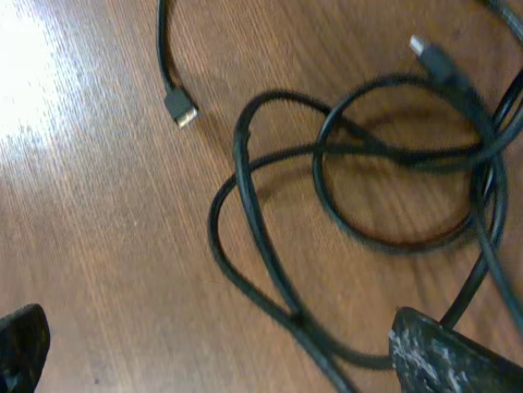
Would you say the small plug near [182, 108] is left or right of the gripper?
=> left
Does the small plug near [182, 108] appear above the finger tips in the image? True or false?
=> true
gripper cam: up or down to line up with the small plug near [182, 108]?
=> up
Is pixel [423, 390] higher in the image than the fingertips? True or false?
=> false
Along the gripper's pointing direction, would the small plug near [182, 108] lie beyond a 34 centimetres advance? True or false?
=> false
